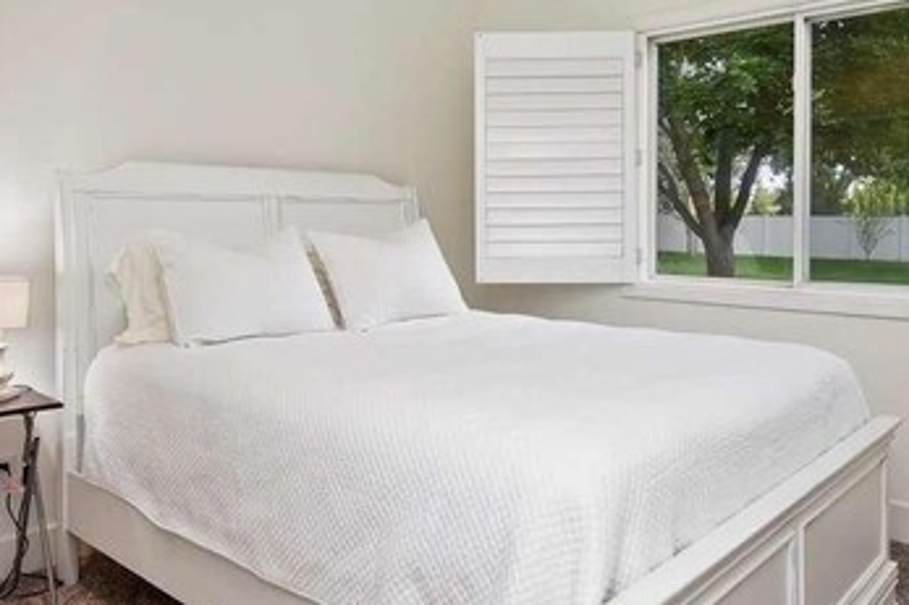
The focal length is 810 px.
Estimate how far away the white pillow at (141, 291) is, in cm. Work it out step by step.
Endpoints: (134, 240), (147, 344)
True size: about 34.8 cm
Size in pixels = sqrt((147 - 134)^2 + (344 - 240)^2) = 105 px
Depth = focal length * true size / size in pixels = 810 * 34.8 / 105 = 268.5 cm
